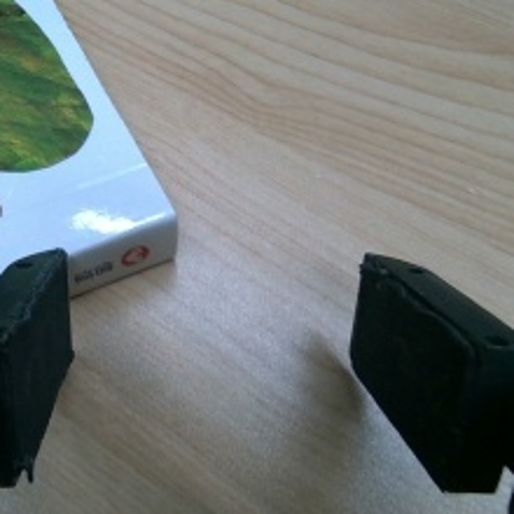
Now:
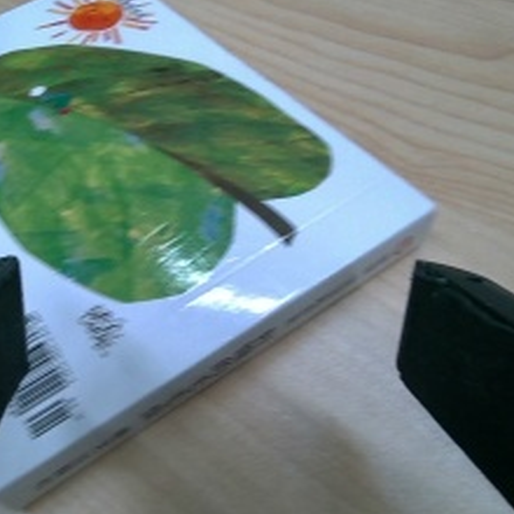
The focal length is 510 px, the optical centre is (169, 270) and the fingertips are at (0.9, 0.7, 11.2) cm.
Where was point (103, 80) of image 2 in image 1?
out of view
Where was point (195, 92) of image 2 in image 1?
out of view
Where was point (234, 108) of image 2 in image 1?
[14, 54]
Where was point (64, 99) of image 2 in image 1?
out of view
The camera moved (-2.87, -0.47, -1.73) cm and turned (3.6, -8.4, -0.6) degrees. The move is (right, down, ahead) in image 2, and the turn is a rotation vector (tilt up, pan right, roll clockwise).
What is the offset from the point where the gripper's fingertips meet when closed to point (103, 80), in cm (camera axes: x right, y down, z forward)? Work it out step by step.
Same point in image 1: out of view, so can't triangulate
Depth by eye ≈ 17.9 cm
Right of the camera = (x − centre x) × depth / focal length = (103 − 169) × 17.9 / 510 = -2.3 cm
Down from the camera = (y − centre y) × depth / focal length = (80 − 270) × 17.9 / 510 = -6.7 cm
From the fingertips = (right, down, depth) − fingertips = (-2.3, -6.7, 17.9) − (0.9, 0.7, 11.2) = (-3.2, -7.4, 6.7) cm
Between the fingers? no
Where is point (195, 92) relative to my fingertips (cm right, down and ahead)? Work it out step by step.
Same point in image 1: out of view, so can't triangulate
Depth by eye ≈ 16.9 cm
Right of the camera = (x − centre x) × depth / focal length = (195 − 169) × 16.9 / 510 = 0.9 cm
Down from the camera = (y − centre y) × depth / focal length = (92 − 270) × 16.9 / 510 = -5.9 cm
From the fingertips = (right, down, depth) − fingertips = (0.9, -5.9, 16.9) − (0.9, 0.7, 11.2) = (0.0, -6.6, 5.7) cm
Between the fingers? no
